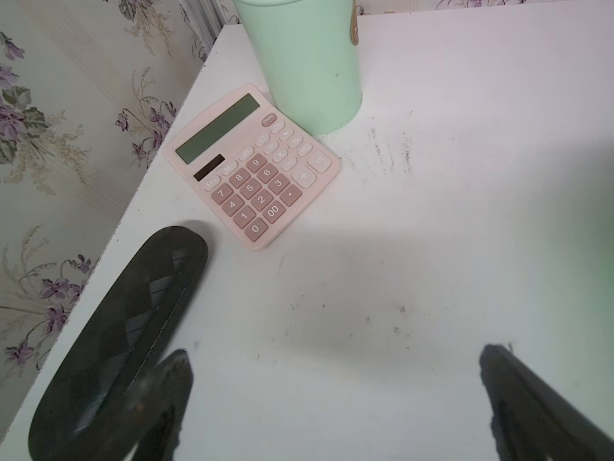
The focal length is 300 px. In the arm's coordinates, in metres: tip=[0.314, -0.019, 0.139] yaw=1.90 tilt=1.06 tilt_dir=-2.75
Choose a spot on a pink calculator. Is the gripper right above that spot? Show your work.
Pink calculator: at (252, 164)
Going straight down, the gripper lands at: (361, 384)
Gap right in the image ≈ -0.100 m
Gap up in the image ≈ 0.172 m
Image right, in the arm's axes = (cos(yaw), sin(yaw)) = (cos(1.90), sin(1.90)) = (-0.323, 0.946)
Image up, in the arm's axes = (-sin(yaw), cos(yaw)) = (-0.946, -0.323)
Move = gap right * image right + gap up * image up = -0.100 * (-0.323, 0.946) + 0.172 * (-0.946, -0.323) = (-0.130, -0.150) m
Goal = tip + move = (0.314, -0.019) + (-0.130, -0.150) = (0.184, -0.169) m
Length of the move = sqrt((-0.130)^2 + (-0.150)^2) = 0.198 m
Lined up (within 0.02 m)? 0.198 >= 0.02, so no
